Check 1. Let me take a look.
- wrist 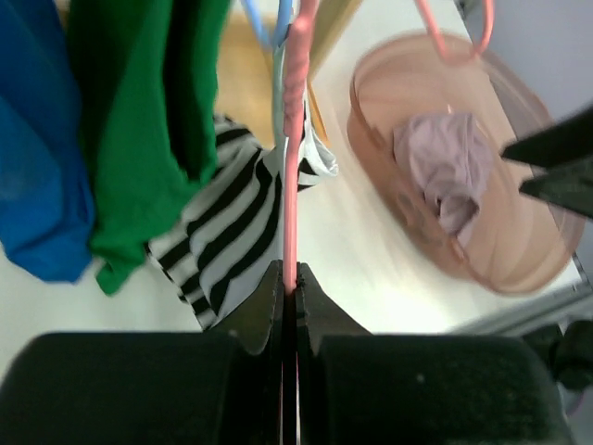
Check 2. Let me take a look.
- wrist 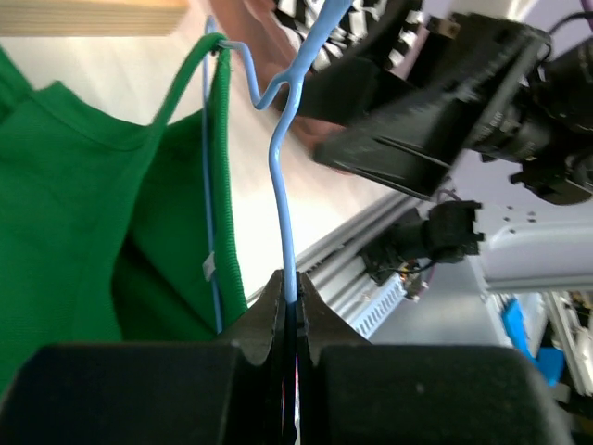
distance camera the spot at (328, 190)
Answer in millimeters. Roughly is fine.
539 mm
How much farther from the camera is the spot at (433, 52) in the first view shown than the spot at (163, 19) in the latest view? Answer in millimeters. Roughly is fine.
234 mm
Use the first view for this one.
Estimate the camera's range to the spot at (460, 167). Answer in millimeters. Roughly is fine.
572 mm
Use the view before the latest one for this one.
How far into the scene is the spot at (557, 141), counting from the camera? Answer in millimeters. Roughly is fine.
321 mm
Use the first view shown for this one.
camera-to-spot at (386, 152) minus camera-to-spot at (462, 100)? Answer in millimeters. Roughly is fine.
-208 mm
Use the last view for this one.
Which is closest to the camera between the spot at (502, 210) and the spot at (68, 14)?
the spot at (68, 14)
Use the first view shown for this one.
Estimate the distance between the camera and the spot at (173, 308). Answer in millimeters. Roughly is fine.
429 mm
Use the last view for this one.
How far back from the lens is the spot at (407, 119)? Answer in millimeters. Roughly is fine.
194 mm
